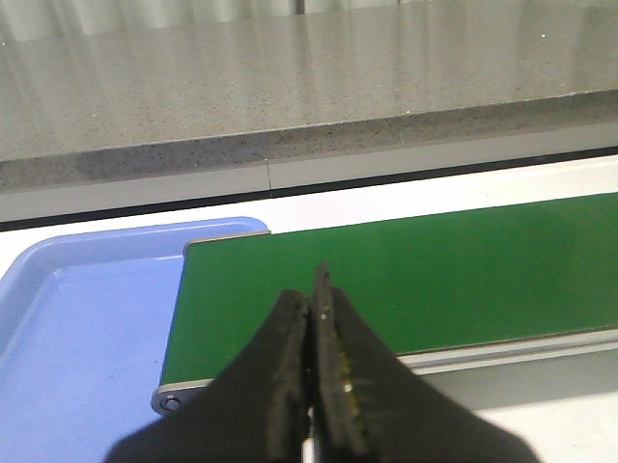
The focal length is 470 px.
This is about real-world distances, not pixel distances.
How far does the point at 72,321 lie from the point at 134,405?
130mm

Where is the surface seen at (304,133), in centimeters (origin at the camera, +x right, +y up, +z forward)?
(-0.6, 9.2, 57.1)

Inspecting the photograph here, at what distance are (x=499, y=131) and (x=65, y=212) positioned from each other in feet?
1.827

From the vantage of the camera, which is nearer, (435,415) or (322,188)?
(435,415)

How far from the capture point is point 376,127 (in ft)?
1.890

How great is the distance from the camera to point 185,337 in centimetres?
34.0

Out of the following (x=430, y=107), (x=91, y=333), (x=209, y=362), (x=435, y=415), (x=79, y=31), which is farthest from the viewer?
(x=79, y=31)

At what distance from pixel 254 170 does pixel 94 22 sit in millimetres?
709

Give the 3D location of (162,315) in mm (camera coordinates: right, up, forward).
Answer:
(-139, -100, 450)

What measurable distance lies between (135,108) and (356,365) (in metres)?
0.655

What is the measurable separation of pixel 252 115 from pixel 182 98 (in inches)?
5.28

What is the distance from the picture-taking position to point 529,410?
344 millimetres

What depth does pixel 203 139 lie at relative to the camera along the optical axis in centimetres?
56.1

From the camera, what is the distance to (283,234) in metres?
0.433

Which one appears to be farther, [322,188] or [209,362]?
[322,188]

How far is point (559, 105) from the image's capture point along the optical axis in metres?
0.582

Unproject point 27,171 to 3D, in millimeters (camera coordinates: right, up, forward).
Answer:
(-332, 46, 562)

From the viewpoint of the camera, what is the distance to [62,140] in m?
0.586

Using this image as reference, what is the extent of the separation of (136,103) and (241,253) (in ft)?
1.213

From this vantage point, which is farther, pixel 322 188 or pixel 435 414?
pixel 322 188

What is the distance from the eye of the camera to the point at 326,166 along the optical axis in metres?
0.605

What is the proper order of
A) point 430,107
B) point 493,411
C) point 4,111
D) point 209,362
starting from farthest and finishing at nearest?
1. point 4,111
2. point 430,107
3. point 493,411
4. point 209,362

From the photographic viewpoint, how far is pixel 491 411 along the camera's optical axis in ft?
1.142
